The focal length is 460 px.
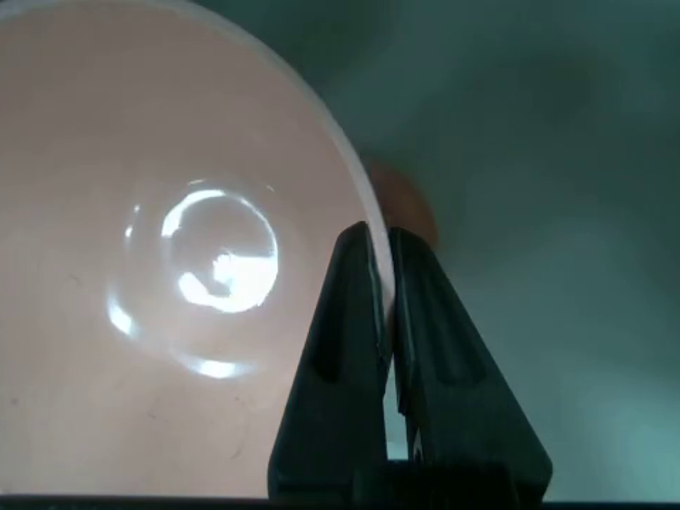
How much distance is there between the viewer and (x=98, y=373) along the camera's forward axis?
19.0 cm

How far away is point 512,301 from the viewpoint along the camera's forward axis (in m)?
0.28

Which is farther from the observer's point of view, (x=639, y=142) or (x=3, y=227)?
(x=639, y=142)

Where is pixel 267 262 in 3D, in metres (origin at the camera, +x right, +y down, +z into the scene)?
(-0.030, 0.003, 0.190)

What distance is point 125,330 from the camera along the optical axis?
0.20 meters

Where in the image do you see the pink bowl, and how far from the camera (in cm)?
[136, 269], 19.8 cm

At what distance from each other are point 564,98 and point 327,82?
0.21 m

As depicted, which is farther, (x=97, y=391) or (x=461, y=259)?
(x=461, y=259)

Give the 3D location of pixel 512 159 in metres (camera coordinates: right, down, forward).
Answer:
(0.133, -0.074, 0.353)

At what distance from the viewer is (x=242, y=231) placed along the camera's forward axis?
190 mm

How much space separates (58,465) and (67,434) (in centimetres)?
1.1

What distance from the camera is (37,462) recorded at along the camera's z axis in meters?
0.17

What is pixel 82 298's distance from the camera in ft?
0.64

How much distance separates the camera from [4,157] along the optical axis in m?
0.17

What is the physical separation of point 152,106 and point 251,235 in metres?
0.06

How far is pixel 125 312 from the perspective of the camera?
0.20m

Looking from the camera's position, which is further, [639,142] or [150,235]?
[639,142]

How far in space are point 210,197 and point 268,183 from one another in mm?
29
